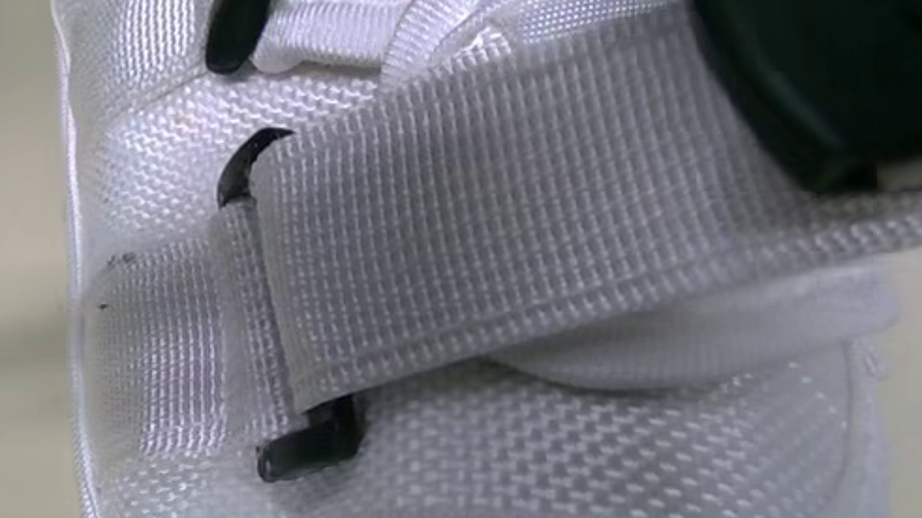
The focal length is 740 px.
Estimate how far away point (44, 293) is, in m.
0.102
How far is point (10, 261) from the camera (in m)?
0.103
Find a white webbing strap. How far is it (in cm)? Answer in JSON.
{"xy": [560, 186], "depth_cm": 6.5}
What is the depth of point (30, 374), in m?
0.097
